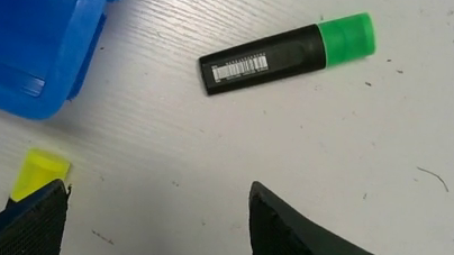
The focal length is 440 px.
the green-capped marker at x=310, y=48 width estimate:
2.4 centimeters.
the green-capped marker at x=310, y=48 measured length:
10.4 centimeters.
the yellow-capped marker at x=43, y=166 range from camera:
25.8 centimeters.
